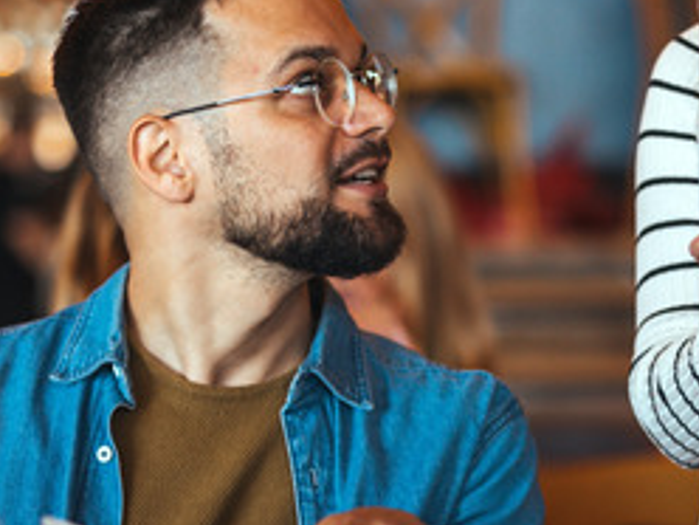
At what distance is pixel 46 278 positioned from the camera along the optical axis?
655 cm

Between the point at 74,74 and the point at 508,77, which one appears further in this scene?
the point at 508,77

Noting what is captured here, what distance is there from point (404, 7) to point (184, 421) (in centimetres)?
639

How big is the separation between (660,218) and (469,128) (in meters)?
7.23

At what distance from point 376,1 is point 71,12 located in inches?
241

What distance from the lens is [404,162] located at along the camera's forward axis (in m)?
3.80

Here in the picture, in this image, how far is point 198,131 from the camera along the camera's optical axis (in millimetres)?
2205

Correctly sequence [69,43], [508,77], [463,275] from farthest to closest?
1. [508,77]
2. [463,275]
3. [69,43]

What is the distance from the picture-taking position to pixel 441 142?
9213 millimetres

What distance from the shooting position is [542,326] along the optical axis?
7.22 meters

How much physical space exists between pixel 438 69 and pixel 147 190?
6.05 metres

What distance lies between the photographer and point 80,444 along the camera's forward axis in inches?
82.1

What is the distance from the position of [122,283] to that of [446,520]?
1.48 ft

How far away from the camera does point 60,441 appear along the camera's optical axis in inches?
81.8

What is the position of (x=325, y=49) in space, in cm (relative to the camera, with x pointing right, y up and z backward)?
(-3, 24, -222)

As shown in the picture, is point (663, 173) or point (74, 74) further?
point (74, 74)

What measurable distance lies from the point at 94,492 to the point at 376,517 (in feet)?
1.86

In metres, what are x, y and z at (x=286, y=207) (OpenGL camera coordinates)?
(-0.07, 0.06, -2.16)

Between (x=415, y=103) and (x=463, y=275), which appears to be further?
(x=415, y=103)

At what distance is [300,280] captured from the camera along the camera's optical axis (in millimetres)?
2174

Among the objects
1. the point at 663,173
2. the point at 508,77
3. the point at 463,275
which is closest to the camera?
the point at 663,173

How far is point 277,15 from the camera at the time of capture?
87.9 inches

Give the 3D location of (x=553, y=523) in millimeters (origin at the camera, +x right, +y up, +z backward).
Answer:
(389, -497, -3755)
